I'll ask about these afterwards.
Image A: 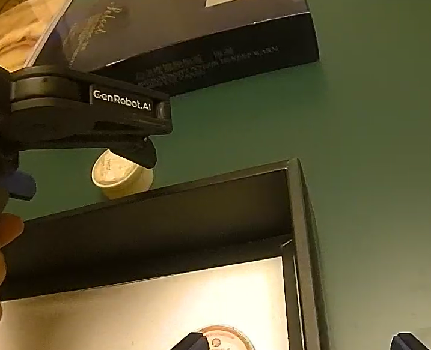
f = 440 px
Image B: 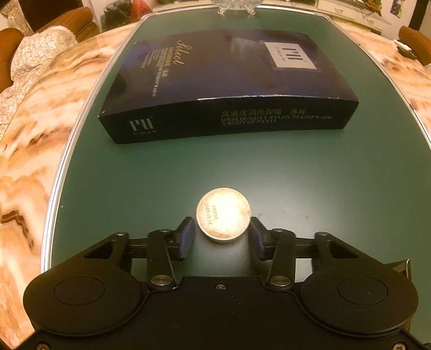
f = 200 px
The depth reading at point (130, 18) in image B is 130 centimetres.
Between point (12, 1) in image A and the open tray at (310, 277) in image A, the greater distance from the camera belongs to point (12, 1) in image A.
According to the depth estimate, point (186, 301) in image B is 5 centimetres from the camera.
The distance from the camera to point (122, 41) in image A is 39 centimetres.
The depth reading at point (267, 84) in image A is 36 centimetres.
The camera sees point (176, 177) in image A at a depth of 32 centimetres.
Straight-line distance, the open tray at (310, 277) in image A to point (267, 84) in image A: 22 centimetres.
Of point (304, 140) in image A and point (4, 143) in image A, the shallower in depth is point (4, 143) in image A.
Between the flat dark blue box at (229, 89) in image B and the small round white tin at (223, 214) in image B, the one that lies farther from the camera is the flat dark blue box.
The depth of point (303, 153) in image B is 20 centimetres.
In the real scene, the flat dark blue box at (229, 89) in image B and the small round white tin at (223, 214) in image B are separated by 11 centimetres, point to point.
